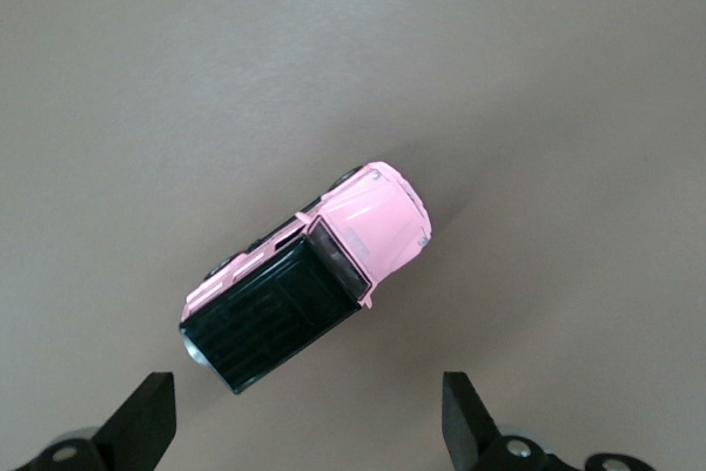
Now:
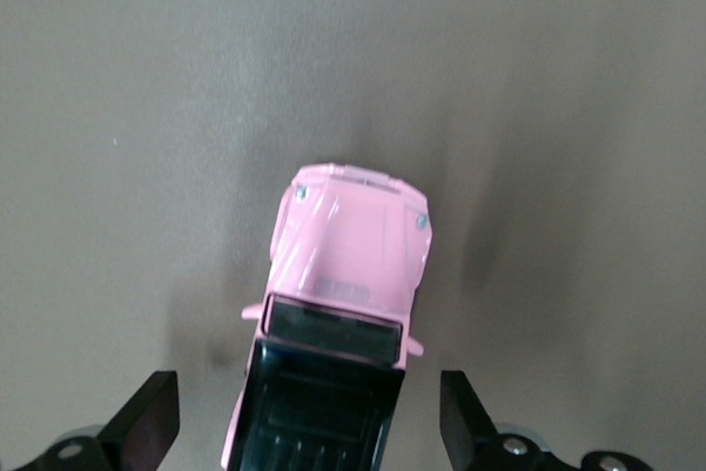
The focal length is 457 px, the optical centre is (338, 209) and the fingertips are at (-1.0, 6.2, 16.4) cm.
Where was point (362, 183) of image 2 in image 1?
[409, 197]
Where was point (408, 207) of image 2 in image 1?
[422, 228]
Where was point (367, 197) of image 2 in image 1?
[406, 206]
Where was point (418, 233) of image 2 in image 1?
[417, 246]
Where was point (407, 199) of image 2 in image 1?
[424, 223]
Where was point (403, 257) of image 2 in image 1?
[398, 253]
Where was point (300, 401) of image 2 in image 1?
[298, 282]
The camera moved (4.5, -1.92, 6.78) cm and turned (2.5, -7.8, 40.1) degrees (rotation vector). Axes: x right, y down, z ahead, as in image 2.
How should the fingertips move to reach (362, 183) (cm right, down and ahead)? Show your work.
In image 1: (409, 197)
Lens distortion: small
Corrected for the turn = (409, 197) rotated by (-2.5, 7.8, -40.1) degrees = (451, 150)
Disparity in x = 451 − 362 = 89 px
Pixels from centre = 451 − 338 = 113 px
Depth = (focal length × move right − pixels from centre × move ahead) ÷ disparity = (457 × 4.5 − 113 × 6.78) ÷ 89 = (2056.5 − 766.14) ÷ 89 = 1290.36 ÷ 89 = 14.5 cm
Right of the camera = (x − centre x) × depth ÷ focal length = (362 − 338) × 14.5 ÷ 457 = 0.8 cm
Down from the camera = (y − centre y) × depth ÷ focal length = (183 − 209) × 14.5 ÷ 457 = -0.8 cm
From the fingertips = (right, down, depth) − fingertips = (0.8, -0.8, 14.5) − (-1.0, 6.2, 16.4) = (1.8, -7.0, -1.9) cm
Is that point where the fingertips would close? no
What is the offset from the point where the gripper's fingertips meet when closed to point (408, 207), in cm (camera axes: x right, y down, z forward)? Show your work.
In image 1: (422, 228)
Lens distortion: small
Corrected for the turn = (422, 228) rotated by (-2.5, 7.8, -40.1) degrees = (482, 165)
Disparity in x = 482 − 408 = 74 px
Pixels from centre = 482 − 338 = 144 px
Depth = (focal length × move right − pixels from centre × move ahead) ÷ disparity = (457 × 4.5 − 144 × 6.78) ÷ 74 = (2056.5 − 976.32) ÷ 74 = 1080.18 ÷ 74 = 14.6 cm
Right of the camera = (x − centre x) × depth ÷ focal length = (408 − 338) × 14.6 ÷ 457 = 2.2 cm
Down from the camera = (y − centre y) × depth ÷ focal length = (207 − 209) × 14.6 ÷ 457 = -0.1 cm
From the fingertips = (right, down, depth) − fingertips = (2.2, -0.1, 14.6) − (-1.0, 6.2, 16.4) = (3.2, -6.3, -1.8) cm
Is that point where the fingertips would close? no
